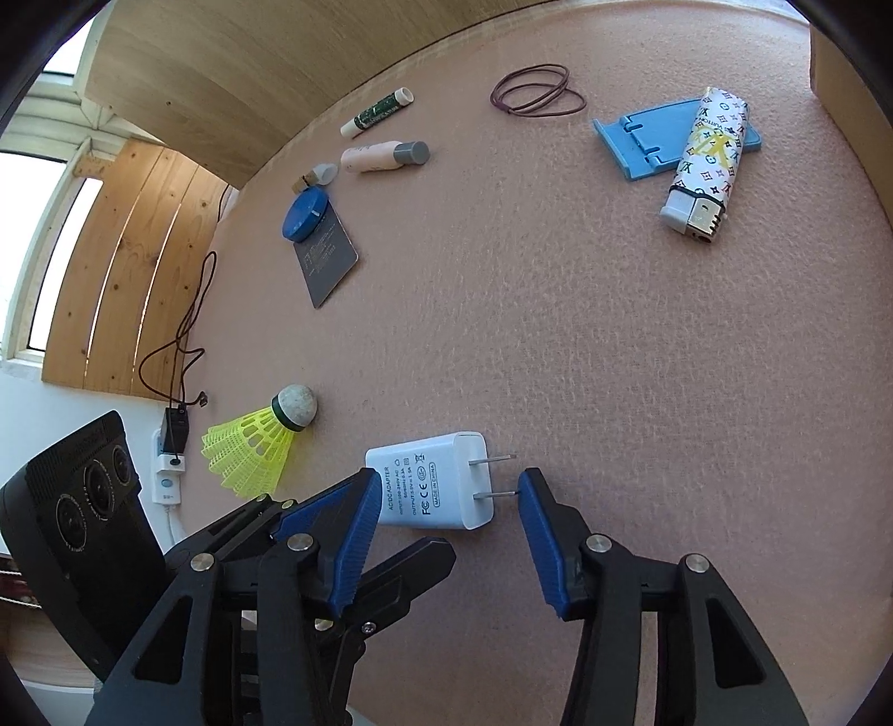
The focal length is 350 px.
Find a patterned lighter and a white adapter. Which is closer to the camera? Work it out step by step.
Patterned lighter: pixel (692, 210), depth: about 8.7 cm
White adapter: pixel (435, 482), depth: about 12.0 cm
Depths: 8.7 < 12.0
Closer to the camera: patterned lighter
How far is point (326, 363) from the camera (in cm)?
20.2
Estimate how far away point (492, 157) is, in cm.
15.1
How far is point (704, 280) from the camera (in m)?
0.093
